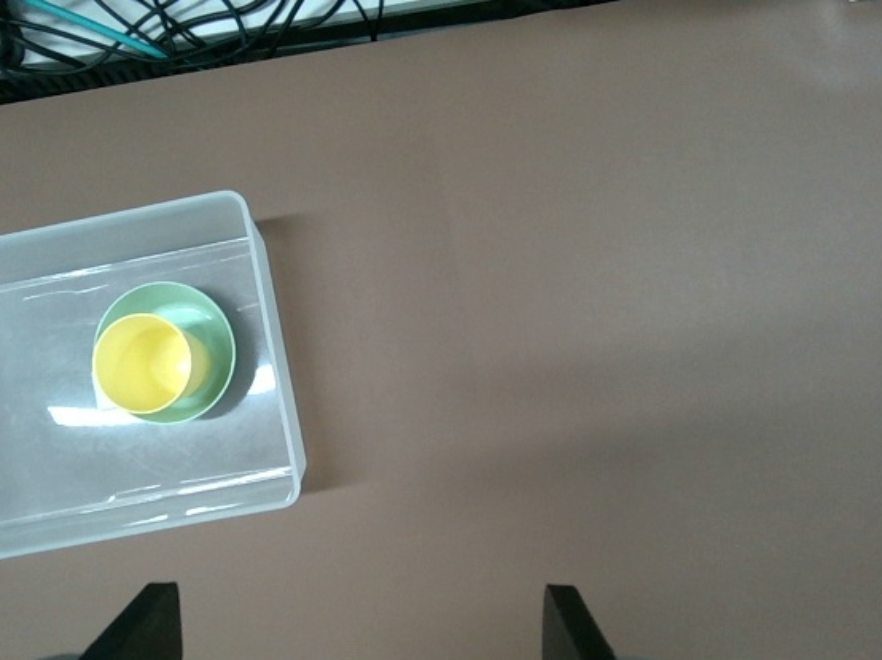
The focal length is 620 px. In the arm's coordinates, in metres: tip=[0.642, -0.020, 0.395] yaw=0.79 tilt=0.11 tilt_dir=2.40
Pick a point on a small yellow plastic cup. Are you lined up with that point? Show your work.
Small yellow plastic cup: at (150, 364)
Spot straight below the gripper: (393, 467)
Offset right in the image: about -0.213 m
Offset up in the image: about 0.096 m
Image right, in the arm's axes = (cos(yaw), sin(yaw)) = (cos(0.79), sin(0.79)) = (0.704, 0.710)
Image up, in the arm's axes = (-sin(yaw), cos(yaw)) = (-0.710, 0.704)
Move = offset right * image right + offset up * image up = -0.213 * (0.704, 0.710) + 0.096 * (-0.710, 0.704) = (-0.218, -0.084) m
Goal = tip + move = (0.642, -0.020) + (-0.218, -0.084) = (0.424, -0.104) m
Length of the move = sqrt((-0.218)^2 + (-0.084)^2) = 0.234 m
Lined up (within 0.02 m)? 0.234 >= 0.02, so no
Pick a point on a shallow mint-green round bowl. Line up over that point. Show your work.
Shallow mint-green round bowl: at (179, 302)
Spot straight below the gripper: (393, 467)
Offset right in the image: about -0.188 m
Offset up in the image: about 0.151 m
Image right, in the arm's axes = (cos(yaw), sin(yaw)) = (cos(0.79), sin(0.79)) = (0.704, 0.710)
Image up, in the arm's axes = (-sin(yaw), cos(yaw)) = (-0.710, 0.704)
Move = offset right * image right + offset up * image up = -0.188 * (0.704, 0.710) + 0.151 * (-0.710, 0.704) = (-0.240, -0.027) m
Goal = tip + move = (0.642, -0.020) + (-0.240, -0.027) = (0.402, -0.047) m
Length of the move = sqrt((-0.240)^2 + (-0.027)^2) = 0.242 m
Lined up to begin with (within 0.02 m)? 0.242 >= 0.02, so no
